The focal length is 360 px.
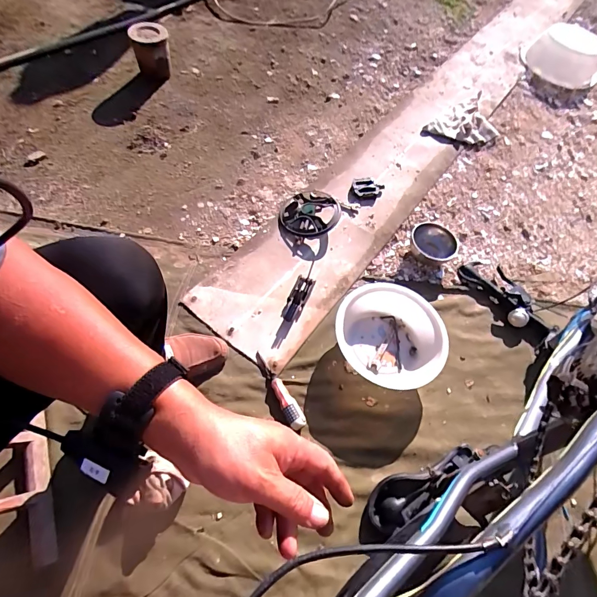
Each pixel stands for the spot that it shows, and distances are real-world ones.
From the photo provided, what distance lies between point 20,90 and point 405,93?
139.4cm

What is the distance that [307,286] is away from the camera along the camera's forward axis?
3.044 feet

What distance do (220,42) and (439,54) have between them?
92.8 cm

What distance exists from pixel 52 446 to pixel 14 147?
97.0cm

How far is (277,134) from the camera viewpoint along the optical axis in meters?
1.257

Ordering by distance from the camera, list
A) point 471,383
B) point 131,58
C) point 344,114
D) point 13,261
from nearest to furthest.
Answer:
1. point 13,261
2. point 471,383
3. point 344,114
4. point 131,58

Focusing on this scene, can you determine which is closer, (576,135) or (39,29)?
(576,135)

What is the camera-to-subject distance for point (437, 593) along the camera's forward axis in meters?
0.215

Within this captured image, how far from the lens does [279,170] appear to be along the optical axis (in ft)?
3.848

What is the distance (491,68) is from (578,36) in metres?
0.280

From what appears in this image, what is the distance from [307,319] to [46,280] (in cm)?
64.0

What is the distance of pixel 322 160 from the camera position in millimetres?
1187

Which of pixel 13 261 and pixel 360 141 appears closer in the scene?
pixel 13 261

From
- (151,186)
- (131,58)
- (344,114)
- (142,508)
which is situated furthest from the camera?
(131,58)

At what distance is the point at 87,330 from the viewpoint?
0.957 ft

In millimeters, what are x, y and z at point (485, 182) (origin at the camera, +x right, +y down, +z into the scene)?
(598, -372, 1167)

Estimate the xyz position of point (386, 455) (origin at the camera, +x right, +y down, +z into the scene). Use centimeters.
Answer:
(18.4, 32.8, 76.5)

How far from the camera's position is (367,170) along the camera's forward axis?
1.147 metres

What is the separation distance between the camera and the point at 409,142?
48.48 inches

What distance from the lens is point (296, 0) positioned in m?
1.640

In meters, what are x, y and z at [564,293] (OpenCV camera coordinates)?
(0.744, -0.015, 1.019)

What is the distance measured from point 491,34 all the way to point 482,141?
637mm

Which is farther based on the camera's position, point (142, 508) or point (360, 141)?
point (360, 141)
